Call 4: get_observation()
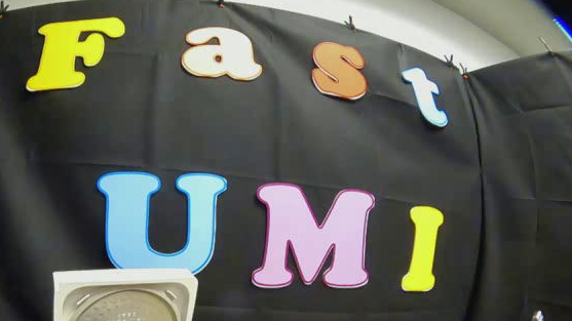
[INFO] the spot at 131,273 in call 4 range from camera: 40cm
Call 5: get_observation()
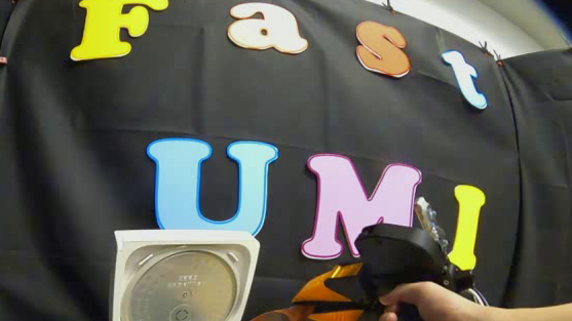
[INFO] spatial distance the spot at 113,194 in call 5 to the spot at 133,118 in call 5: 24cm
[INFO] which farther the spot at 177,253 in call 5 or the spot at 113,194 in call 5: the spot at 113,194 in call 5
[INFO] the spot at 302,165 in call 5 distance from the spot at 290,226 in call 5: 18cm
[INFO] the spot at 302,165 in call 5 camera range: 88cm
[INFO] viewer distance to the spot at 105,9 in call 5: 84cm
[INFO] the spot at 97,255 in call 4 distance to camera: 67cm
